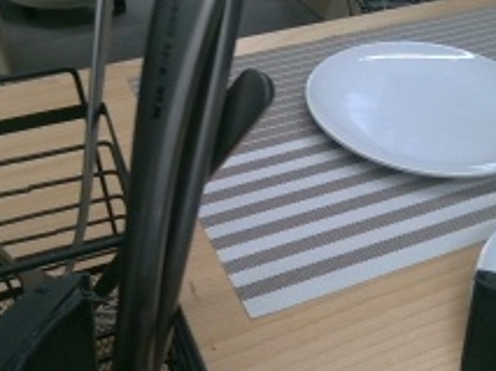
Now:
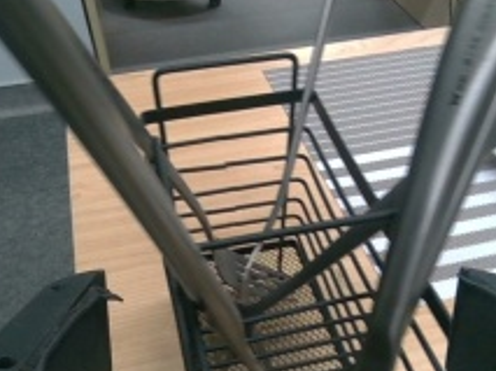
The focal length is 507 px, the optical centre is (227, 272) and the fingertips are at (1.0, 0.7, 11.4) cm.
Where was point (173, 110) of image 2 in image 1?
out of view
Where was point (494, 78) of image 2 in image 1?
[200, 85]
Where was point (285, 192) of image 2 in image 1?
[83, 215]
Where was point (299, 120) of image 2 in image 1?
[88, 136]
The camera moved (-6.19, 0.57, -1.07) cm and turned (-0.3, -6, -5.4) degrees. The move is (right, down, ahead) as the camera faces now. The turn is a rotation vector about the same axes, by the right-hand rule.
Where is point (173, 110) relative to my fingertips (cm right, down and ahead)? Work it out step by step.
Same point in image 1: out of view, so can't triangulate
Depth by eye ≈ 22.4 cm
Right of the camera = (x - centre x) * depth / focal length = (173 - 227) * 22.4 / 507 = -2.4 cm
Down from the camera = (y - centre y) * depth / focal length = (110 - 272) * 22.4 / 507 = -7.2 cm
From the fingertips = (right, down, depth) - fingertips = (-2.4, -7.2, 22.4) - (1.0, 0.7, 11.4) = (-3.4, -7.9, 11.0) cm
Between the fingers? no
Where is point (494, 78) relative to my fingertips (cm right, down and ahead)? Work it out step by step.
Same point in image 1: (200, 85)
Lens distortion: small
With the camera's turn undone = (200, 85) rotated by (0.3, 6, 5.4) degrees = (271, 82)
Parallax in x = 271 - 494 = -223 px
Pixels from centre = 271 - 227 = 44 px
Depth = (focal length * move right - pixels from centre * move ahead) / parallax = (507 * (-6.19) - 44 * (-1.07)) / (-223) = (-3138.33 - (-47.08)) / (-223) = -3091.25 / (-223) = 13.9 cm
Right of the camera = (x - centre x) * depth / focal length = (494 - 227) * 13.9 / 507 = 7.3 cm
Down from the camera = (y - centre y) * depth / focal length = (78 - 272) * 13.9 / 507 = -5.3 cm
From the fingertips = (right, down, depth) - fingertips = (7.3, -5.3, 13.9) - (1.0, 0.7, 11.4) = (6.3, -6.0, 2.5) cm
Between the fingers? no
